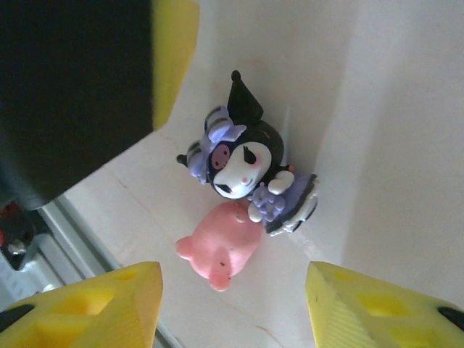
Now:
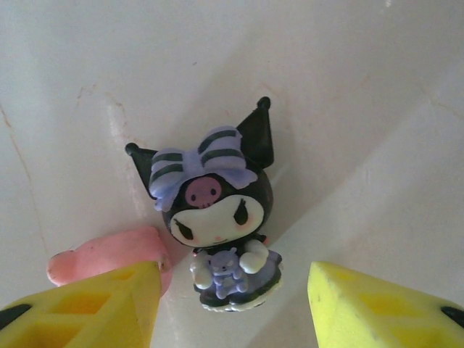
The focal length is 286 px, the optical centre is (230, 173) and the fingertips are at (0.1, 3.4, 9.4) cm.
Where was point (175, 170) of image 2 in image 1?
[196, 152]
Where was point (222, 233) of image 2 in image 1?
[245, 176]
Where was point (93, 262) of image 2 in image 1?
[200, 237]
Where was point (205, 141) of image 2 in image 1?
[205, 123]
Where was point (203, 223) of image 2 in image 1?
[230, 176]
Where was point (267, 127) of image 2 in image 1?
[246, 89]
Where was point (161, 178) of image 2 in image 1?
[190, 162]
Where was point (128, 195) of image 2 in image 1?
[202, 188]
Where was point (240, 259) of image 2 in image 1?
[268, 187]
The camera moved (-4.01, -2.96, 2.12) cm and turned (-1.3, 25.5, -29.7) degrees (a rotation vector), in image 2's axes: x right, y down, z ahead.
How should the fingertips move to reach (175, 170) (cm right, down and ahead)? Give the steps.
In image 1: (196, 152)
Lens distortion: small
Without the rotation = (196, 152) rotated by (1.3, -25.5, 29.7) degrees = (77, 89)
Parallax in x = 77 − 175 = -98 px
Pixels from centre = 77 − 230 = -153 px
Depth = (focal length × move right − pixels from centre × move ahead) / parallax = (286 × (-4.01) − (-153) × 2.12) / (-98) = (-1146.86 − (-324.36)) / (-98) = -822.5 / (-98) = 8.4 cm
Right of the camera = (x − centre x) × depth / focal length = (175 − 230) × 8.4 / 286 = -1.6 cm
Down from the camera = (y − centre y) × depth / focal length = (170 − 173) × 8.4 / 286 = -0.1 cm
Offset = (right, down, depth) − fingertips = (-1.6, -0.1, 8.4) − (0.1, 3.4, 9.4) = (-1.7, -3.5, -1.0) cm
Between the fingers? no
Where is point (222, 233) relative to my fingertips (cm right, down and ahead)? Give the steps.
In image 1: (245, 176)
Lens distortion: small
Without the rotation = (245, 176) rotated by (1.3, -25.5, 29.7) degrees = (116, 143)
Parallax in x = 116 − 222 = -106 px
Pixels from centre = 116 − 230 = -114 px
Depth = (focal length × move right − pixels from centre × move ahead) / parallax = (286 × (-4.01) − (-114) × 2.12) / (-106) = (-1146.86 − (-241.68)) / (-106) = -905.18 / (-106) = 8.5 cm
Right of the camera = (x − centre x) × depth / focal length = (222 − 230) × 8.5 / 286 = -0.2 cm
Down from the camera = (y − centre y) × depth / focal length = (233 − 173) × 8.5 / 286 = 1.8 cm
Offset = (right, down, depth) − fingertips = (-0.2, 1.8, 8.5) − (0.1, 3.4, 9.4) = (-0.3, -1.6, -0.9) cm
Between the fingers? maybe
